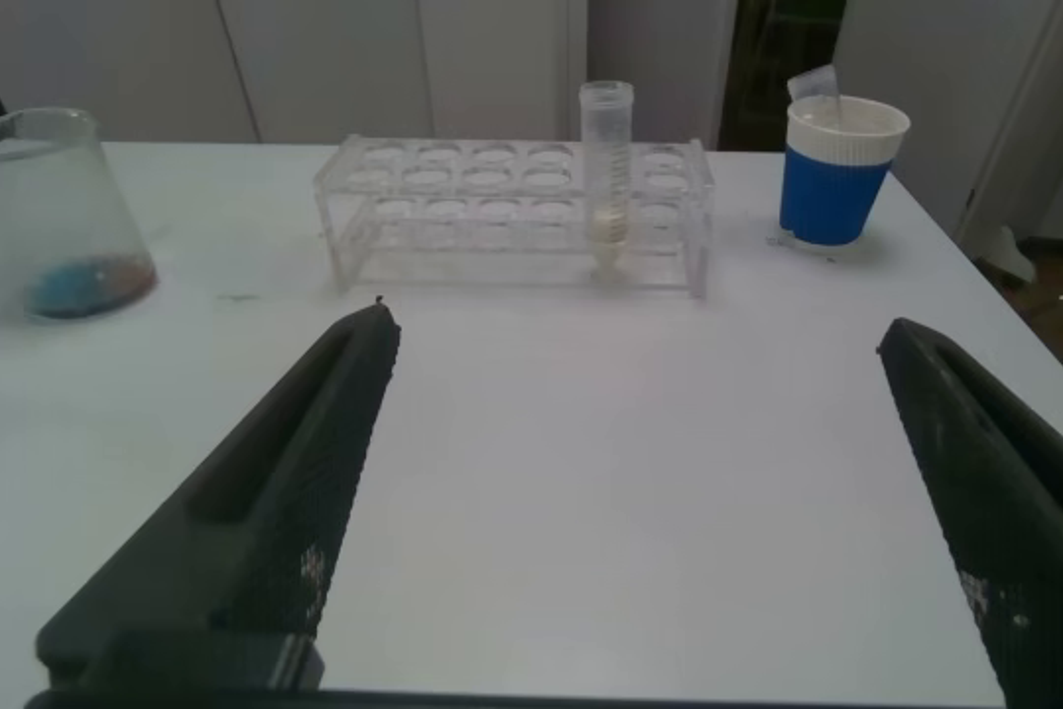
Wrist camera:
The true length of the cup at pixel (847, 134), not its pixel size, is 10.1 cm.
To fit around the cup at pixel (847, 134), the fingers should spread 6.3 cm.
